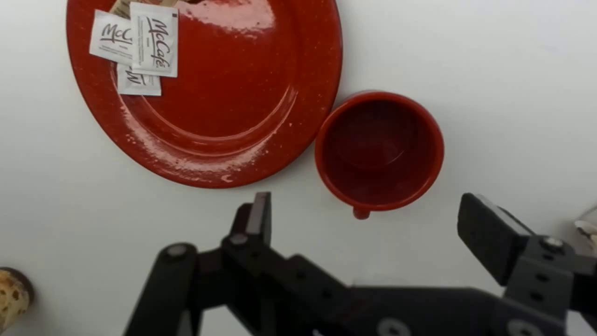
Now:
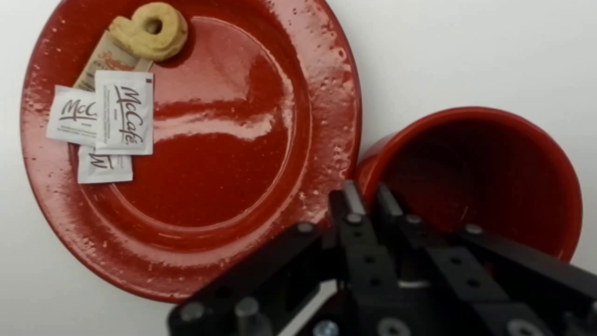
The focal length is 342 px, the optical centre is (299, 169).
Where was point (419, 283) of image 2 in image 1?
on the gripper
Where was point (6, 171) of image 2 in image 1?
[27, 55]
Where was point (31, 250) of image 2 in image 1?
[54, 123]
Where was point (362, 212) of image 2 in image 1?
on the gripper
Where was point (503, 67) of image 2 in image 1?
[425, 56]
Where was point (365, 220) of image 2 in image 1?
on the gripper
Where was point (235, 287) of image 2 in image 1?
on the gripper
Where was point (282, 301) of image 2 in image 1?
on the gripper
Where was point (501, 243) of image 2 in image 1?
on the gripper
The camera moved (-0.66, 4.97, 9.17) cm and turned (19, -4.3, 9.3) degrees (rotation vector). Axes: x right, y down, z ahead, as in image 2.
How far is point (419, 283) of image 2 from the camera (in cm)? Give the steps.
Same point in image 1: it moves with the camera, so can't triangulate
Depth by eye ≈ 10.9 cm
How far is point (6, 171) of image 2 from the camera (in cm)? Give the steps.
Same point in image 1: (27, 55)
Lens distortion: small
Without the rotation = (27, 55) rotated by (-19, 4.3, -9.3) degrees = (69, 214)
Shift in x = 69 − 6 = 63 px
Pixels from centre = 69 − 299 = -230 px
Depth = (focal length × move right − pixels from centre × move ahead) / shift = (342 × (-0.66) − (-230) × 9.17) / 63 = (-225.72 − (-2109.1)) / 63 = 1883.38 / 63 = 29.9 cm
